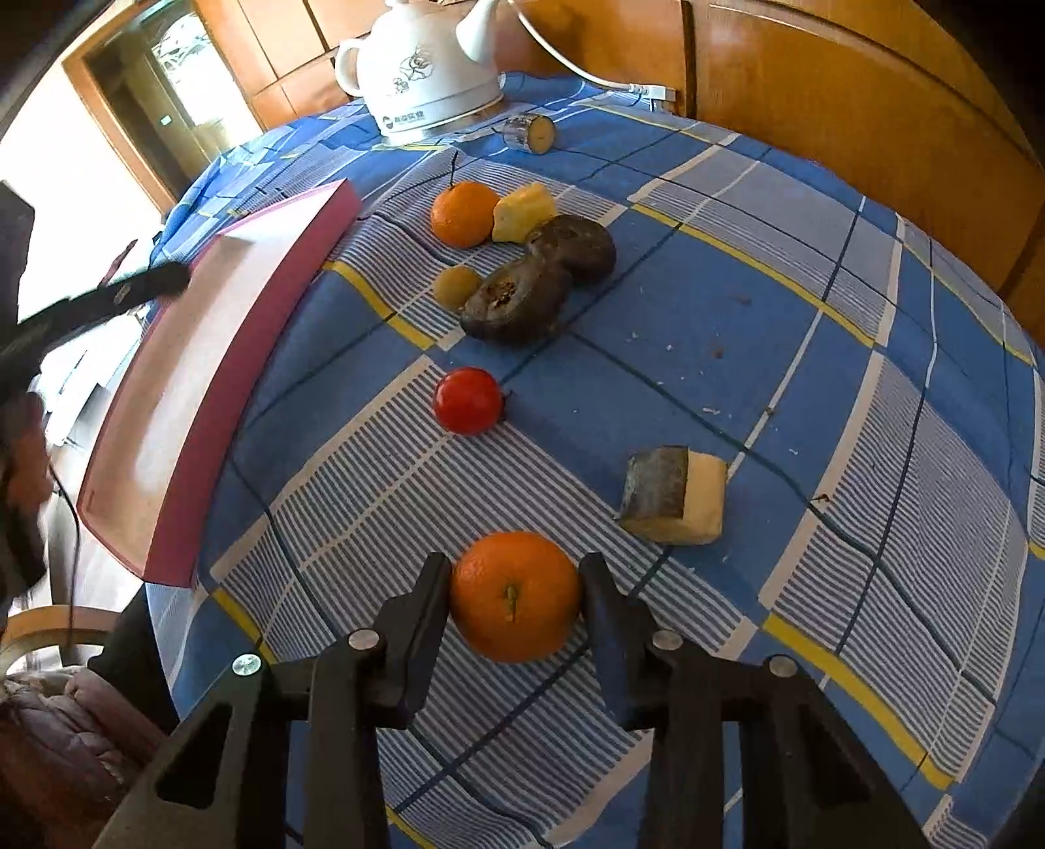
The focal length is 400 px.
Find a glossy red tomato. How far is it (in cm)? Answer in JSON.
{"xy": [469, 400], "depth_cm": 14.4}
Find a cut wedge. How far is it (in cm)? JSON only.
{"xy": [673, 495], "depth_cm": 10.6}
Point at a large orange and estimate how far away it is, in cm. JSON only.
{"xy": [516, 595], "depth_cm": 9.9}
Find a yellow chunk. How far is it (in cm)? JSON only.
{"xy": [524, 211], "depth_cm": 18.4}
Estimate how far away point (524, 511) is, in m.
0.143
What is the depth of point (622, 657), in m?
0.073
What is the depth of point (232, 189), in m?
0.491
